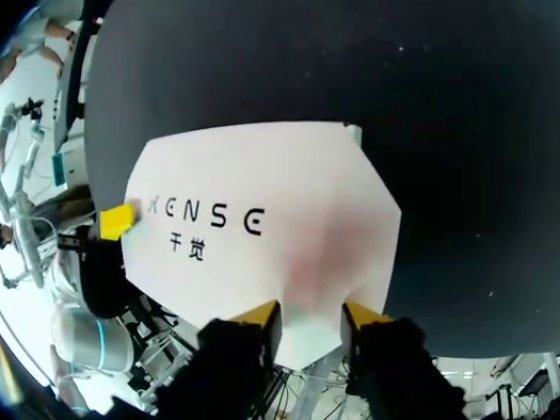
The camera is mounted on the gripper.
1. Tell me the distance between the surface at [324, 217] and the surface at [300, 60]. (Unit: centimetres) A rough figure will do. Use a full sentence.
From the surface at [324, 217] to the surface at [300, 60] it is 12 cm.
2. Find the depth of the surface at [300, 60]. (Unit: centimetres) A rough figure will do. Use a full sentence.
The camera is separated from the surface at [300, 60] by 14 cm.
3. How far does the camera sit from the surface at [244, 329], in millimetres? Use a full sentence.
Measured from the camera, the surface at [244, 329] is 75 mm away.
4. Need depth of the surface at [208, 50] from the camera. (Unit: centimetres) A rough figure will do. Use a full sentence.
The camera sees the surface at [208, 50] at a depth of 18 cm.
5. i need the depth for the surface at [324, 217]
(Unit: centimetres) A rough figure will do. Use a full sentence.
The range from the camera to the surface at [324, 217] is 12 cm.
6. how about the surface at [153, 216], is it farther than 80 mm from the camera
Yep
